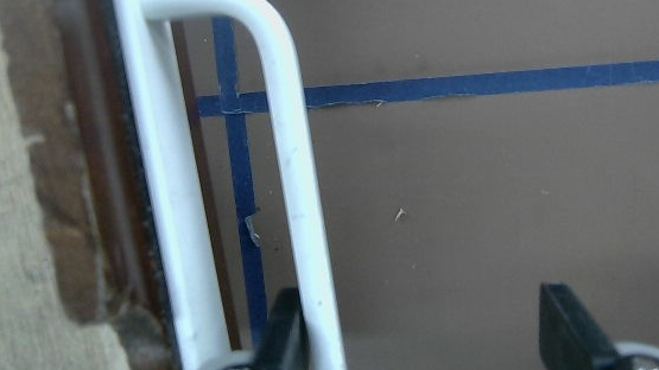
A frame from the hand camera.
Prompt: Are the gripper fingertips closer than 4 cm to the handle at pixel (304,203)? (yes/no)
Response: No

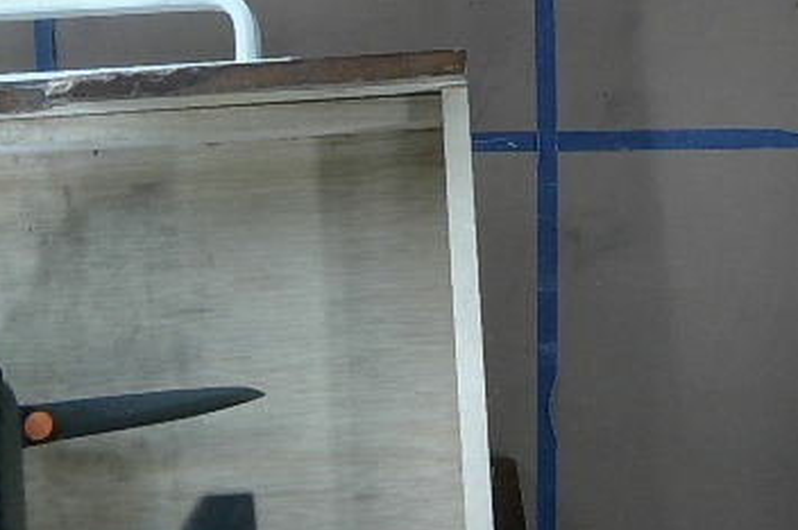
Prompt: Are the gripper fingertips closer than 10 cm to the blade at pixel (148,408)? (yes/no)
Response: No

